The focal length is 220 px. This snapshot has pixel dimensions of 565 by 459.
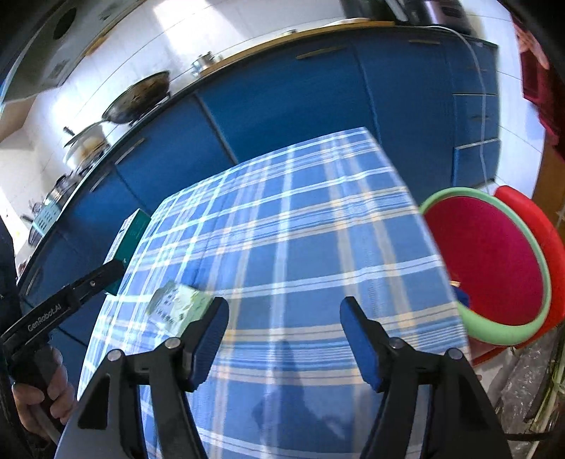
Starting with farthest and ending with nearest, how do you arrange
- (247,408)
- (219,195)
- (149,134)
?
(149,134) → (219,195) → (247,408)

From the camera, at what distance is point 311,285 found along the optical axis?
0.19 meters

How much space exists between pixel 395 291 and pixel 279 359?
0.11m

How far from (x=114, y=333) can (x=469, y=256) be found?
2.117 ft

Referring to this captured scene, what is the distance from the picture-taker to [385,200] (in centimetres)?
22.1

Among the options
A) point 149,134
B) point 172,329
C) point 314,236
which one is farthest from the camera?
point 149,134

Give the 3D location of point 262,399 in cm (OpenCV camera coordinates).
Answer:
(-1.6, 12.0, 13.7)

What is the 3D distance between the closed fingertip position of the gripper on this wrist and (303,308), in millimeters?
56

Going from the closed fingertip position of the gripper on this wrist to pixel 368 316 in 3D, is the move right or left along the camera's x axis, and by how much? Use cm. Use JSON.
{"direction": "right", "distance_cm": 6.5}

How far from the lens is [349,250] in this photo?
7.89 inches

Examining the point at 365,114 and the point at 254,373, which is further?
the point at 365,114

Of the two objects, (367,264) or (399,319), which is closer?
(399,319)

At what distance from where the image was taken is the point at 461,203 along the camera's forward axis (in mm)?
257

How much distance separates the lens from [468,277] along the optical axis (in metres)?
0.32

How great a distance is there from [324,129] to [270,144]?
6.74 inches

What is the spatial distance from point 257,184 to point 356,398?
1.101ft

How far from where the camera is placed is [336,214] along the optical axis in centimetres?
23.8

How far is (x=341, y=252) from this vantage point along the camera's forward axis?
0.20 meters

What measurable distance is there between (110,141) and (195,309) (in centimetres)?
132.6

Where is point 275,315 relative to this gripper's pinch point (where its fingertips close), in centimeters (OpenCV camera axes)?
(-0.8, 2.6, 5.6)

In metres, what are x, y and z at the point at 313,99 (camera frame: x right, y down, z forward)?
(0.087, -0.414, 0.510)

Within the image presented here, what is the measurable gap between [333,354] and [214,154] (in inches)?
24.77

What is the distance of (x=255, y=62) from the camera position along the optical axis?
41.8 cm

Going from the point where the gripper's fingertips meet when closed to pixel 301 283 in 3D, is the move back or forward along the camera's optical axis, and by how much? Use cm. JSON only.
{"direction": "forward", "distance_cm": 6.8}

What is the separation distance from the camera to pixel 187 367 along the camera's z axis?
6.6cm

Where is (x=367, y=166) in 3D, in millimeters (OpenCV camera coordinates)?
(119, -111, 276)
